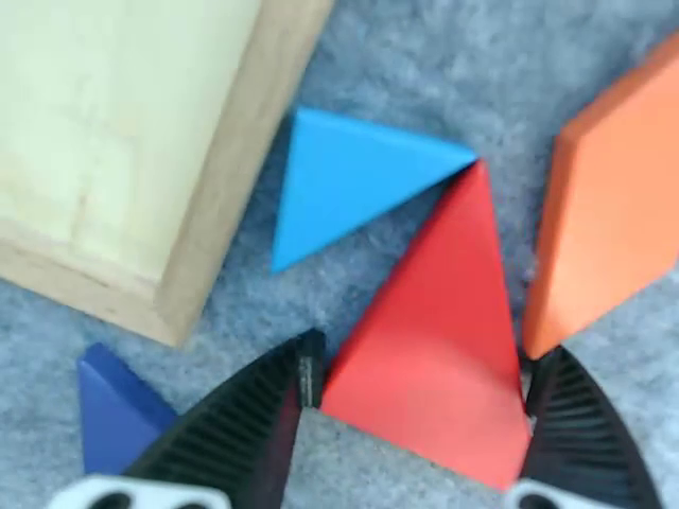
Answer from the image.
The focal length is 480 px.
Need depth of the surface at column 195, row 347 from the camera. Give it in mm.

The depth is 114 millimetres.

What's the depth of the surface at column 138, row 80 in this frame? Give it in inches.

3.4 inches or so.

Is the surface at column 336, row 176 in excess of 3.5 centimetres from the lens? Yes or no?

yes

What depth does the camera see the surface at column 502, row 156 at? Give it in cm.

9.2 centimetres from the camera.

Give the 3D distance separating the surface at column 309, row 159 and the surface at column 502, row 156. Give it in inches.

I get 1.5 inches.

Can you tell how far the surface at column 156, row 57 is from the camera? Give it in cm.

I'd say 8.5 centimetres.

